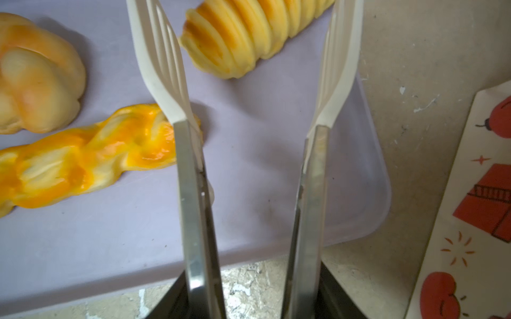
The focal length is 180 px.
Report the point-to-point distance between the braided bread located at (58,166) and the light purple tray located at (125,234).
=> About 2.6 in
